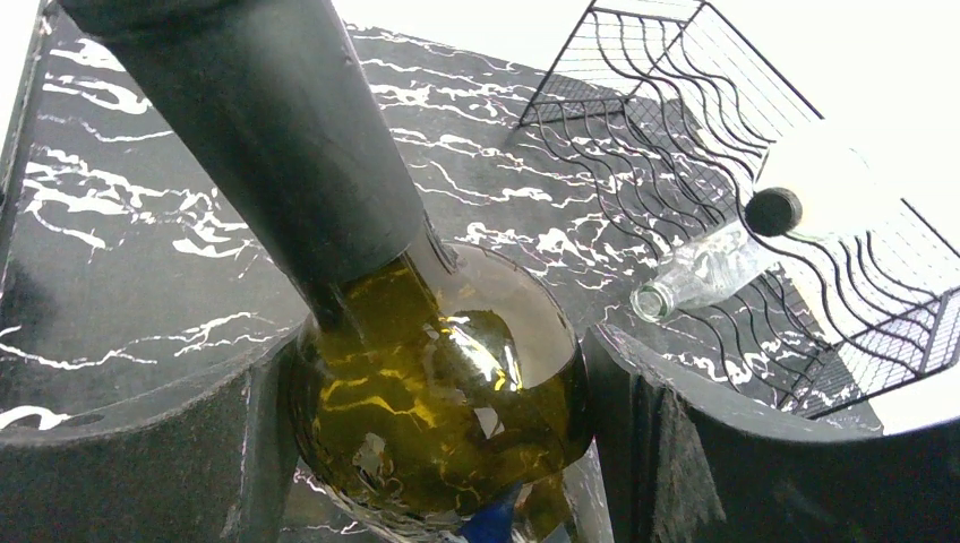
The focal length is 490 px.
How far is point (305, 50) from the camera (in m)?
0.066
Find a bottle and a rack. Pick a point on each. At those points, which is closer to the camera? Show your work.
Bottle: at (711, 266), depth ≈ 39.6 cm
Rack: at (661, 108), depth ≈ 62.8 cm
Compare the depths: 39.6 < 62.8
Closer to the camera: bottle
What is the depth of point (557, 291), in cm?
39.7
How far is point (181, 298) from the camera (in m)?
0.266
